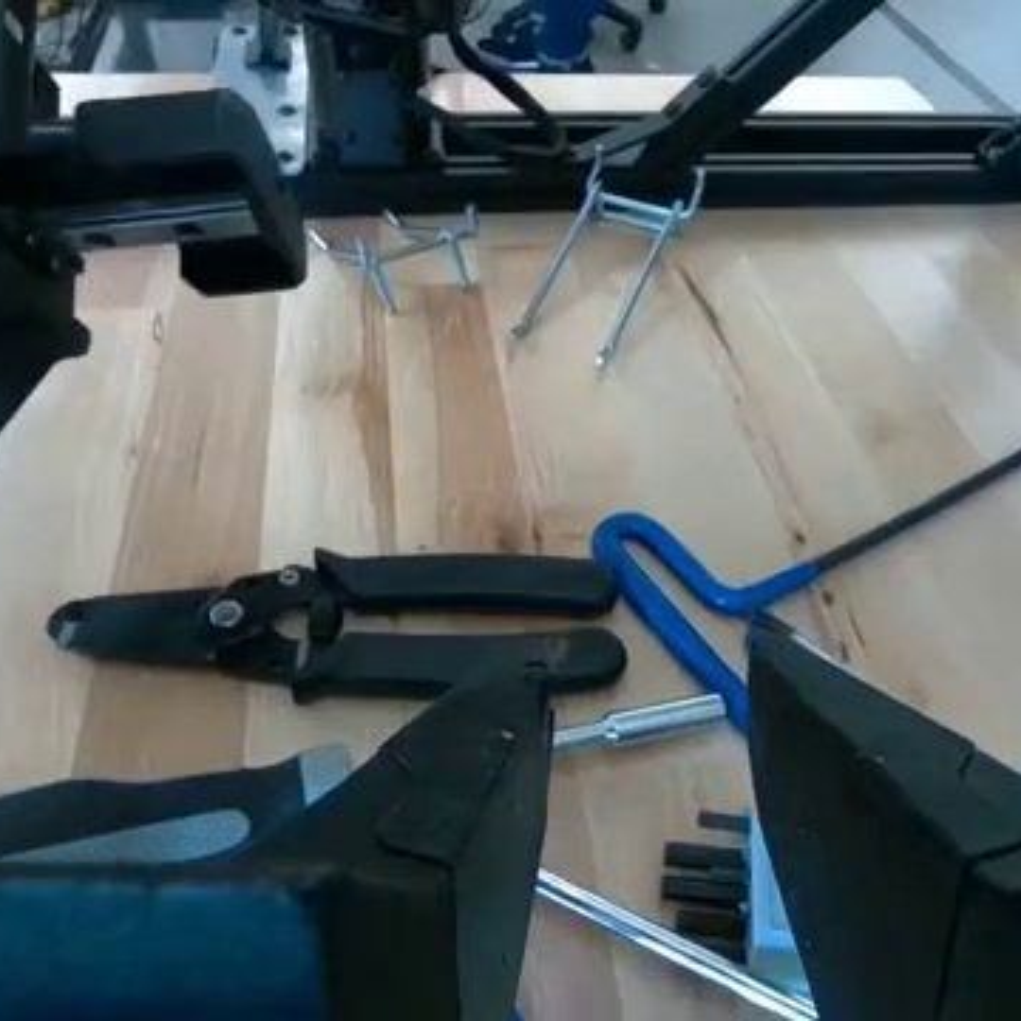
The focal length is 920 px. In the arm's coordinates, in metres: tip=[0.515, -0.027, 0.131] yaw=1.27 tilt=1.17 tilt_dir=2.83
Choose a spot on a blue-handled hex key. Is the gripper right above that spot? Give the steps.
Blue-handled hex key: at (801, 568)
Spot straight below the gripper: below the picture
Offset right in the picture ≈ 0.067 m
Offset up in the picture ≈ 0.140 m
Picture right, in the arm's axes = (cos(yaw), sin(yaw)) = (cos(1.27), sin(1.27)) = (0.296, 0.955)
Picture up, in the arm's axes = (-sin(yaw), cos(yaw)) = (-0.955, 0.296)
Move = offset right × picture right + offset up × picture up = 0.067 × (0.296, 0.955) + 0.140 × (-0.955, 0.296) = (-0.114, 0.105) m
Target = tip + move = (0.515, -0.027) + (-0.114, 0.105) = (0.401, 0.078) m
Length of the move = √((-0.114)² + 0.105²) = 0.155 m
Lined up (within 0.02 m)? 0.155 ≥ 0.02, so no
